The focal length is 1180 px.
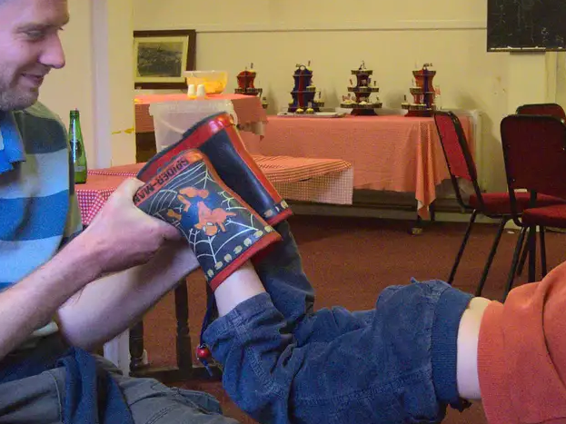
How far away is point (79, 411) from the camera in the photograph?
1.63m

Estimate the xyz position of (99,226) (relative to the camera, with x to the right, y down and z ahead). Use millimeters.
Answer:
(-247, 21, 1631)

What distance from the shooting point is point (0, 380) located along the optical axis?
5.51ft

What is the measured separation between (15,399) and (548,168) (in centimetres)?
352

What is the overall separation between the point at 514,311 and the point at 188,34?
8021mm

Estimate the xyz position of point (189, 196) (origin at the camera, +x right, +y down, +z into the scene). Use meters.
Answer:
(-0.13, -0.02, 1.72)

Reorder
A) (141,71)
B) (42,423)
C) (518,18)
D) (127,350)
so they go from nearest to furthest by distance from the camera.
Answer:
1. (42,423)
2. (127,350)
3. (518,18)
4. (141,71)

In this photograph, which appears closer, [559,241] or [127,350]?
[127,350]

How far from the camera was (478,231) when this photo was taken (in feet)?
25.6

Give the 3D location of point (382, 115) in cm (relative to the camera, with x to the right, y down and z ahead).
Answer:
(67, -64, 798)

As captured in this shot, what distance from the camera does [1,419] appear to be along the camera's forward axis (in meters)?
1.59

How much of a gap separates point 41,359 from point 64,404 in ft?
0.45

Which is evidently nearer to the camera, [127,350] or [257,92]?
[127,350]

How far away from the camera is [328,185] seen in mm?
6068

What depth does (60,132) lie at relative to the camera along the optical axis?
1931mm

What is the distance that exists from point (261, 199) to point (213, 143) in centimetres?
12

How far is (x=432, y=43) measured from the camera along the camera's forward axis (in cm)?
843

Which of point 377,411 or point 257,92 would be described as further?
point 257,92

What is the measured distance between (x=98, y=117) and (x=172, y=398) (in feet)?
9.10

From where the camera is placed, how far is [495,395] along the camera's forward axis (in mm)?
1626

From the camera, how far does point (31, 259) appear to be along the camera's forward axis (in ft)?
5.77

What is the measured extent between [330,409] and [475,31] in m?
6.86

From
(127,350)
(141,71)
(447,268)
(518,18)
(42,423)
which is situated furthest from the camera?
(141,71)
